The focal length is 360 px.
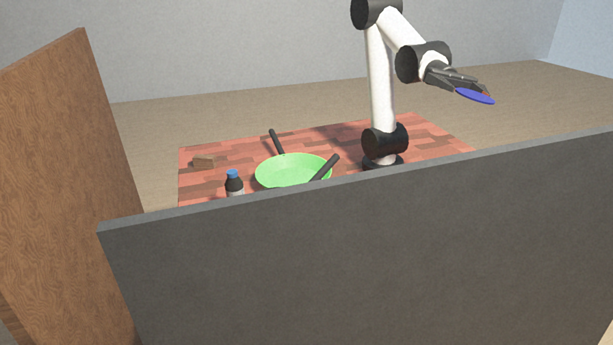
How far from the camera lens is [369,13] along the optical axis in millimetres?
978

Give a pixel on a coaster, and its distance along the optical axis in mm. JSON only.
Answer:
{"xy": [475, 96], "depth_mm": 767}

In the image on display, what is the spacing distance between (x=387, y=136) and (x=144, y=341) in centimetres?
84.3

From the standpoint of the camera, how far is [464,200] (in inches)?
21.55

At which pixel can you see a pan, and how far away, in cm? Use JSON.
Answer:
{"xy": [288, 167], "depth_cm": 122.0}

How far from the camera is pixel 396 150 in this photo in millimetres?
1128

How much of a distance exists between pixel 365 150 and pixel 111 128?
87.1 cm

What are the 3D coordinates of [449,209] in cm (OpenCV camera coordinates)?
(21.8, 5.6, 54.6)

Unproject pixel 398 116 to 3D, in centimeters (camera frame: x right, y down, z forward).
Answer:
(41.2, -25.0, 160.1)

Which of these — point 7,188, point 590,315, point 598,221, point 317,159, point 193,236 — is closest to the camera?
point 193,236

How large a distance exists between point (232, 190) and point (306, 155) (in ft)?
1.104

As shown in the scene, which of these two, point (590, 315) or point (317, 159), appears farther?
point (317, 159)

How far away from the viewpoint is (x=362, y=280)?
56.5cm

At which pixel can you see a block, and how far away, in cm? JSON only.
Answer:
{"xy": [204, 161], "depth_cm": 123.3}

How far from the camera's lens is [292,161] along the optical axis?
48.12 inches

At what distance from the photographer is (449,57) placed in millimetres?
968

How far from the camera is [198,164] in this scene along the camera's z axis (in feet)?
4.083

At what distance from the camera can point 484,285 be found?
67.6cm

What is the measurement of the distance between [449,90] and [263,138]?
82.4 cm

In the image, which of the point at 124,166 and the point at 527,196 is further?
the point at 124,166
